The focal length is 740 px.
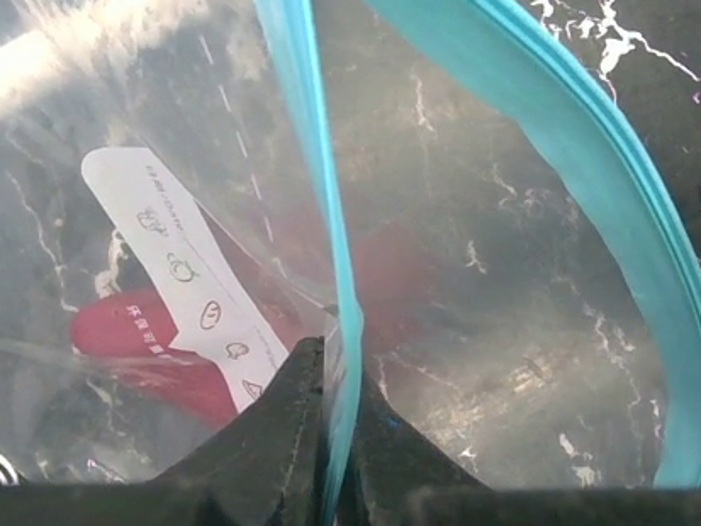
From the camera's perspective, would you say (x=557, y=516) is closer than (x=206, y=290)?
Yes

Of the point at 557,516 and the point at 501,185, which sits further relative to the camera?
the point at 501,185

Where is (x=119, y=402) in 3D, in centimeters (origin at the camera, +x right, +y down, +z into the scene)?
(-10.4, 6.3, 32.6)

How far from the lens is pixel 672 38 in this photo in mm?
336

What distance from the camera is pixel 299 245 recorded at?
1.076ft

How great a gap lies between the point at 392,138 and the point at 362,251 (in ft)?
0.171

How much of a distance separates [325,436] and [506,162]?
9.84 inches

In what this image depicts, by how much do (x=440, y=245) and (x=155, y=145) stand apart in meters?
0.133

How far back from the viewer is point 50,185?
317mm

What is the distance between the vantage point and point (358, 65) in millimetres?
326

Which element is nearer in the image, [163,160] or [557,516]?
[557,516]

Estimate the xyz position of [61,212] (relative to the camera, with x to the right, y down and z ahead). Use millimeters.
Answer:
(-126, -22, 319)

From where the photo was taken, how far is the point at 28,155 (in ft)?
1.031

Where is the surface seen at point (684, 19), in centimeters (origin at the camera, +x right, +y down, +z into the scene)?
(15.2, -11.1, 33.7)

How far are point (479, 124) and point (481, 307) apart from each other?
8.1 centimetres

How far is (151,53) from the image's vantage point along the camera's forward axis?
31.7 cm

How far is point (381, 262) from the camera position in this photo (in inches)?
12.71

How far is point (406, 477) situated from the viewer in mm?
81

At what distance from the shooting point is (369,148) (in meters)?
0.325

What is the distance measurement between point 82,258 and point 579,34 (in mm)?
243

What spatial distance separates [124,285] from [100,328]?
0.022m
